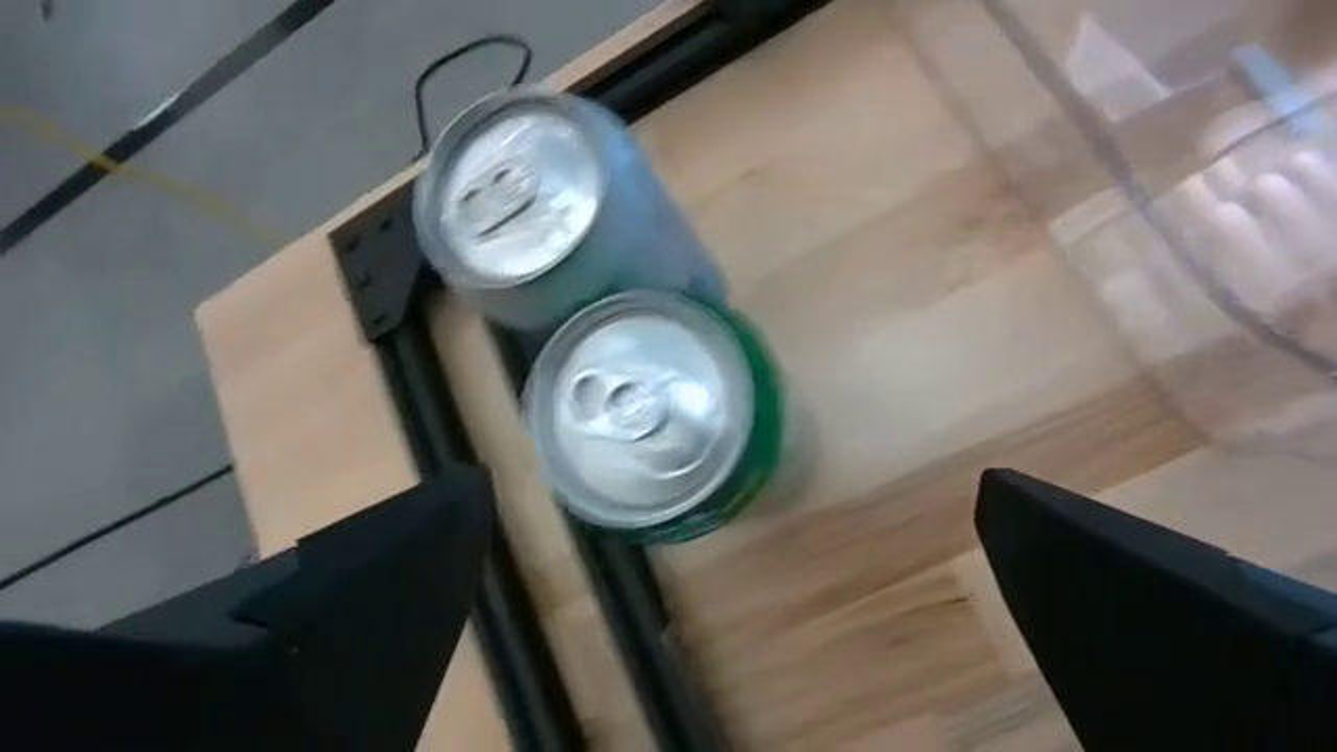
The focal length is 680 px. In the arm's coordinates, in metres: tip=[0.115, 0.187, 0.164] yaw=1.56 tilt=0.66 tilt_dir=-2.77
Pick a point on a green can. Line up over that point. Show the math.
Green can: at (650, 408)
Where the gripper would land: (823, 535)
Offset right in the image ≈ -0.027 m
Offset up in the image ≈ 0.026 m
Image right, in the arm's axes = (cos(yaw), sin(yaw)) = (cos(1.56), sin(1.56)) = (0.011, 1.000)
Image up, in the arm's axes = (-sin(yaw), cos(yaw)) = (-1.000, 0.011)
Move = offset right × image right + offset up × image up = -0.027 × (0.011, 1.000) + 0.026 × (-1.000, 0.011) = (-0.026, -0.027) m
New position = tip + move = (0.115, 0.187) + (-0.026, -0.027) = (0.089, 0.160) m
Distance to move = √((-0.026)² + (-0.027)²) = 0.037 m
Lined up before the move (within 0.02 m)? 0.037 ≥ 0.02, so no
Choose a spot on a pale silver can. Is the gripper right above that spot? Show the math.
Pale silver can: at (512, 199)
Where the gripper would land: (823, 535)
Offset right in the image ≈ -0.064 m
Offset up in the image ≈ 0.083 m
Image right, in the arm's axes = (cos(yaw), sin(yaw)) = (cos(1.56), sin(1.56)) = (0.011, 1.000)
Image up, in the arm's axes = (-sin(yaw), cos(yaw)) = (-1.000, 0.011)
Move = offset right × image right + offset up × image up = -0.064 × (0.011, 1.000) + 0.083 × (-1.000, 0.011) = (-0.084, -0.063) m
New position = tip + move = (0.115, 0.187) + (-0.084, -0.063) = (0.031, 0.124) m
Distance to move = √((-0.084)² + (-0.063)²) = 0.105 m
Lined up (within 0.02 m)? 0.105 ≥ 0.02, so no
